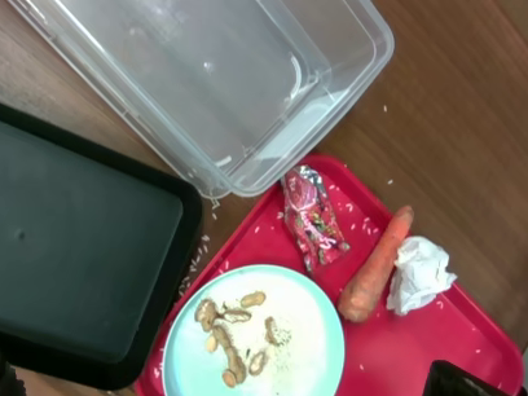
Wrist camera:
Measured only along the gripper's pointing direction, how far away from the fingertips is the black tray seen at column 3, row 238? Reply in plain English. For the fingertips to be even with the black tray seen at column 3, row 238, the arm must advance 241 millimetres.
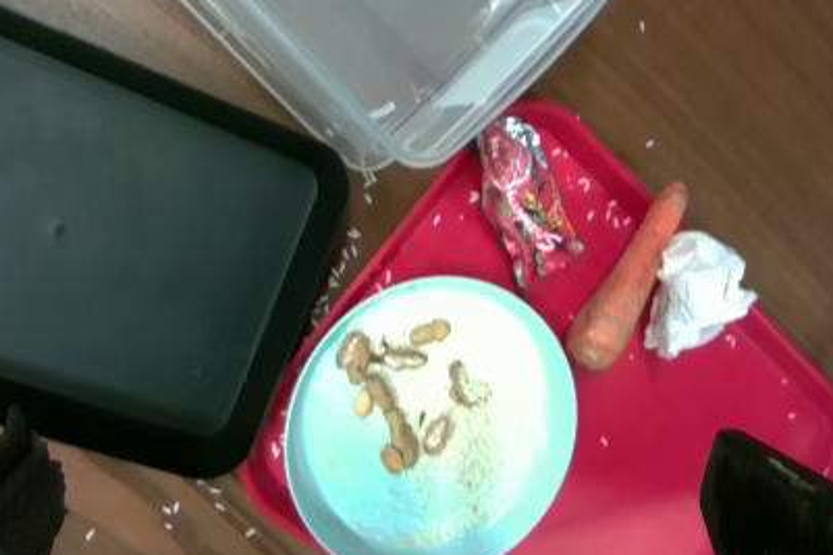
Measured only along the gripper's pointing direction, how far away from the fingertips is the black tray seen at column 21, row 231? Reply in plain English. For the fingertips to be even with the black tray seen at column 21, row 231, the arm must advance 240 millimetres.
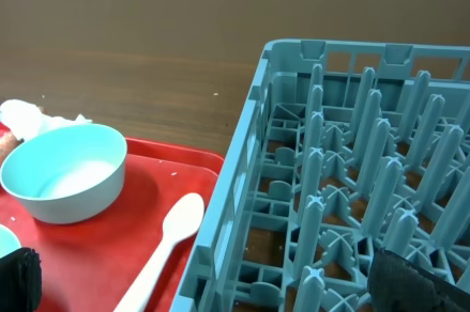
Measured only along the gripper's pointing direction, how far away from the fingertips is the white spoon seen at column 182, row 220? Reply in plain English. For the fingertips to be even with the white spoon seen at column 182, row 220, the arm must advance 178 millimetres.
